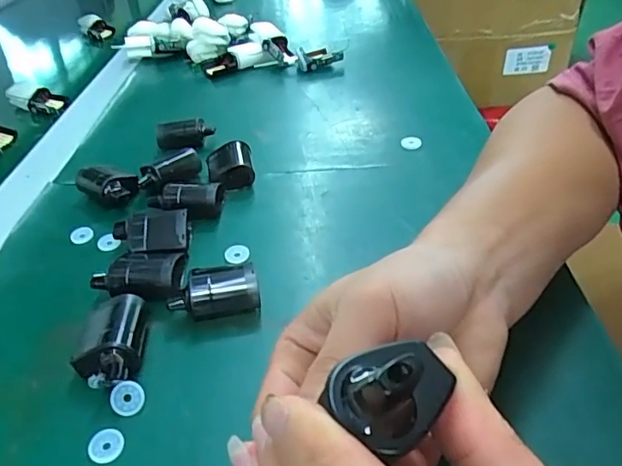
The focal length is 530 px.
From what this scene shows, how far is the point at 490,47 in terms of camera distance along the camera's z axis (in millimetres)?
1003

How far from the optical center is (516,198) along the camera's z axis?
0.28 meters

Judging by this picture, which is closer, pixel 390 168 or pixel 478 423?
pixel 478 423

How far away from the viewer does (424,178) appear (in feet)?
1.41

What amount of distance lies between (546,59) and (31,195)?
0.94m

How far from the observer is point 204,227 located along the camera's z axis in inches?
15.68

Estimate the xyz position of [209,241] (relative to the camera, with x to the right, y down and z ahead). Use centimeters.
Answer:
(-7.4, 0.6, 37.9)

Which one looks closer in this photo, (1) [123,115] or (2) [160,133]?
(2) [160,133]

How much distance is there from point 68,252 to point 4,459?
0.17m

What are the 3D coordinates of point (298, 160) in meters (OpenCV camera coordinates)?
(-0.012, -0.064, 0.470)

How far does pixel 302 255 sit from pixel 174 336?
0.10 m

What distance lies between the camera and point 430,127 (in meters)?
0.50

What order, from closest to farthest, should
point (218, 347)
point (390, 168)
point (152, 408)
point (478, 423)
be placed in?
1. point (478, 423)
2. point (152, 408)
3. point (218, 347)
4. point (390, 168)

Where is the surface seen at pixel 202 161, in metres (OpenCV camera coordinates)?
(-0.094, -0.062, 0.453)

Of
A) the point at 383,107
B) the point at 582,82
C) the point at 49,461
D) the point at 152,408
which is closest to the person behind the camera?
the point at 49,461

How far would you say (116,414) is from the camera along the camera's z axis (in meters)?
0.27

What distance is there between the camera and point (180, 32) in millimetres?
715

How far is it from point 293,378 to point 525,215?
0.472ft

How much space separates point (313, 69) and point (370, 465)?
576 millimetres

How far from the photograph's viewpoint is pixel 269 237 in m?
0.38

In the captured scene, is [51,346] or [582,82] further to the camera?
[582,82]

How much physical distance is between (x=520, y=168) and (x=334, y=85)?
340 mm

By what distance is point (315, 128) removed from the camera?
52.0 centimetres
